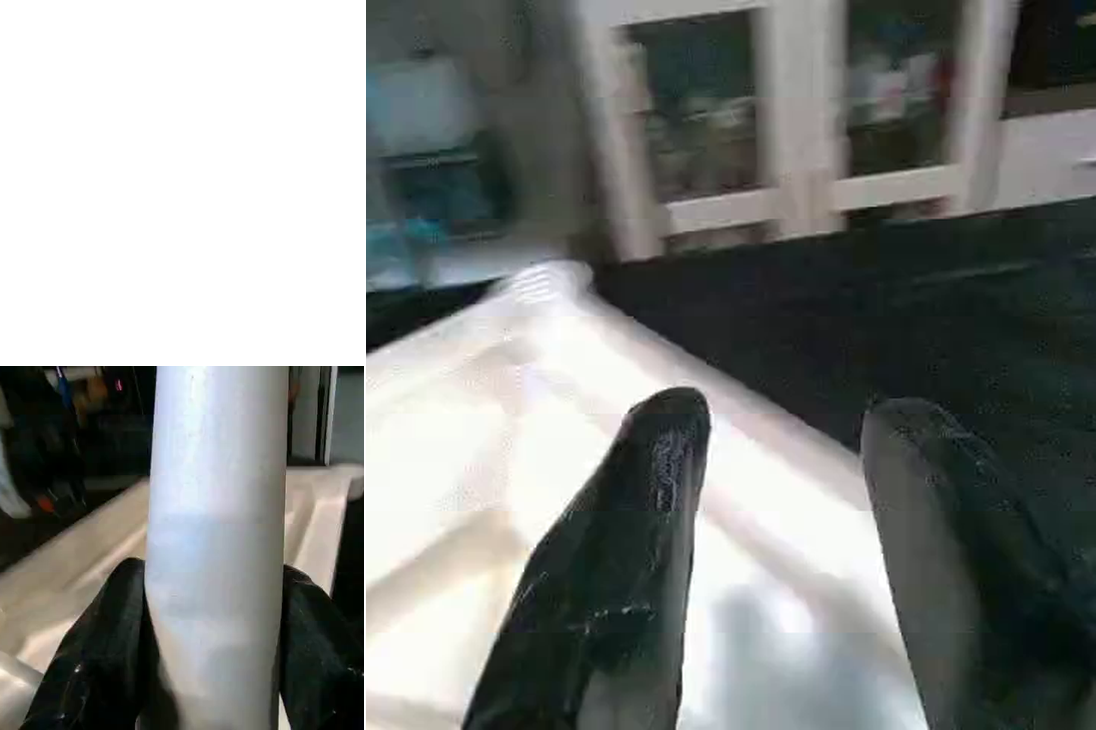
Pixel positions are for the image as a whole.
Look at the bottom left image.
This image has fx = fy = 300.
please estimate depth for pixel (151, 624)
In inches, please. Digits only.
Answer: 3.1
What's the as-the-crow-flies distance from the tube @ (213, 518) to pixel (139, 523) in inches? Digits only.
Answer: 16.1
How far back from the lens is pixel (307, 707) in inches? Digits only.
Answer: 2.7
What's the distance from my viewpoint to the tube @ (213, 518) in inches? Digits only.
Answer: 2.9
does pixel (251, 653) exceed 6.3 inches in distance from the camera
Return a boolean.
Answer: False
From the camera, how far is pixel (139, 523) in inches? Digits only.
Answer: 18.7
